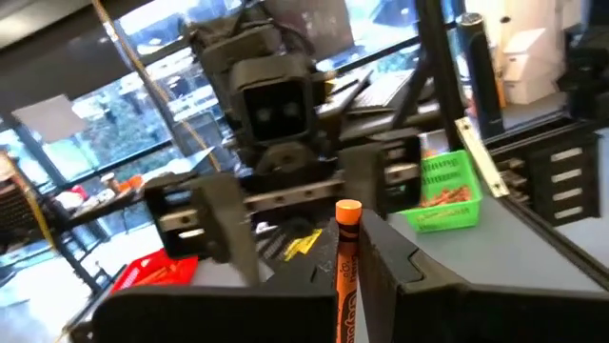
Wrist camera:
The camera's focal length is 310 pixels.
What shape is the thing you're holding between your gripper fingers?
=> It is a thin, straight cylinder with a blunt, narrower tip.
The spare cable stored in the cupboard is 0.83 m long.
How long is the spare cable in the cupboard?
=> 0.83 m
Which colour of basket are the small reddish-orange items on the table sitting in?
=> The green basket
Is point [74, 198] located more distant from the camera compared to the orange crayon @ [346, 262]?
=> Yep.
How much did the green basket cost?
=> Can't tell from the photo
